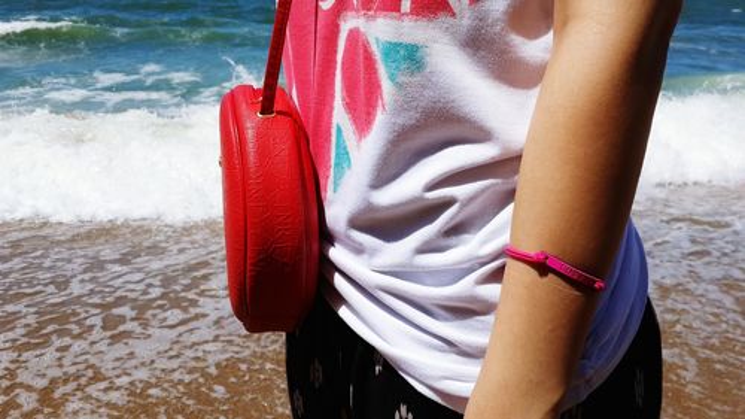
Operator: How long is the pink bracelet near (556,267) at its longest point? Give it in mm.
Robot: 70
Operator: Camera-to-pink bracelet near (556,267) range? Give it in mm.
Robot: 832
